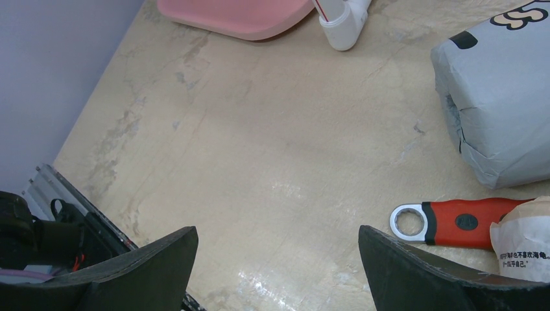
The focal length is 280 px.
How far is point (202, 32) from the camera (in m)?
0.49
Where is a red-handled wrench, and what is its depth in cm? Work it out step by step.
Pixel: (457, 219)
Edges: (460, 199), (460, 246)
Size in pixels = 246 - 199 = 47 px
Real size ~ 3.5 cm
Distance from the camera = focal length * real size / size in pixels = 280 * 3.5 / 47 = 20.9 cm
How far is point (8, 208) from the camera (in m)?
0.36
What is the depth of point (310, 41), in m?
0.36
